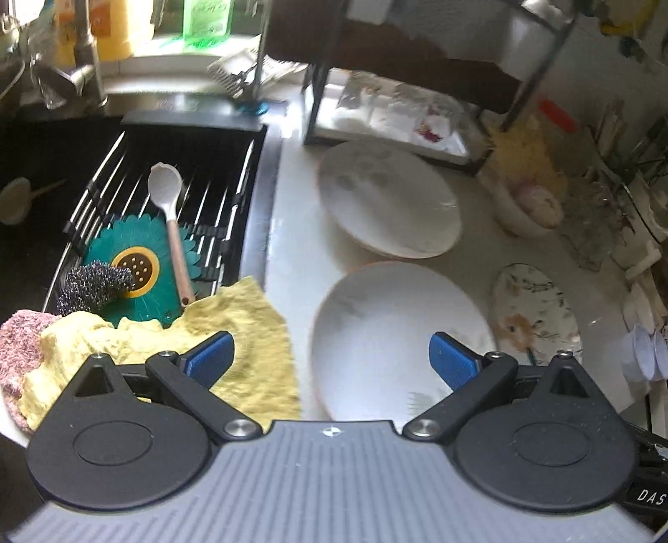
Which sits further from the lens, the scourer seen at [92, 284] or the spot at [539, 105]? Tell me briefly.
=> The spot at [539, 105] sits farther back.
Which sits further from the lens, the spot at [230, 35] or the black dish rack seen at [418, 63]? Tell me briefly.
=> The spot at [230, 35] sits farther back.
Which sits further from the lens, the spot at [411, 115] or the spoon seen at [167, 201]? Tell me briefly.
=> The spot at [411, 115] sits farther back.
Which sits further from the lens, the floral plate seen at [535, 313] or the spot at [483, 32]? Tell me briefly.
=> The floral plate seen at [535, 313] sits farther back.
Which sits further from the lens, the spot at [417, 167] or the spot at [241, 32]? Tell me briefly.
=> The spot at [241, 32] sits farther back.
Taking 7 inches as the threshold, is the spot at [223, 314] beyond it from the camera? Return a boolean.
=> true
What's the length of the vector from the spot at [483, 32] to the spoon seen at [167, 201] in inches? Tell me briefly.
=> Around 18.0 inches.
